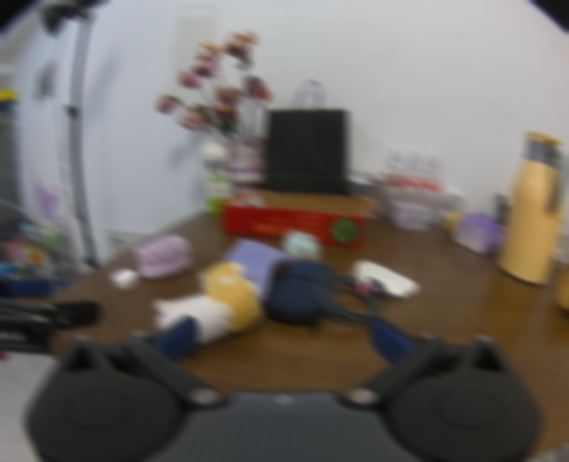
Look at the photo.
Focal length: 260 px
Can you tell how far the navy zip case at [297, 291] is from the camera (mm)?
332 mm.
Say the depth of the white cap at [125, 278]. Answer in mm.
375 mm.
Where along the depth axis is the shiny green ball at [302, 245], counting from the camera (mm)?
425 mm.
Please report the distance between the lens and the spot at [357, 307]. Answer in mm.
342 mm.
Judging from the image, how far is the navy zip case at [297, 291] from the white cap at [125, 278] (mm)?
279 mm.
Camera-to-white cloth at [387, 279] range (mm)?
390 mm.
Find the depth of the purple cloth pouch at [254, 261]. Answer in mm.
375 mm.
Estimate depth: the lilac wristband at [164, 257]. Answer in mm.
403 mm.
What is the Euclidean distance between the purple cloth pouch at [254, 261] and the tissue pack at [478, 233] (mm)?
533 mm.
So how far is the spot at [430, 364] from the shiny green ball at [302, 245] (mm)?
358 mm.
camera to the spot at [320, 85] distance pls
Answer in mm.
729 mm.
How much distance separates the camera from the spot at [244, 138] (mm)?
739 mm.
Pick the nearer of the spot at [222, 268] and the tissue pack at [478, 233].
The spot at [222, 268].
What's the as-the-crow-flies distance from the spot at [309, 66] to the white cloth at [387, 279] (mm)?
742 mm.
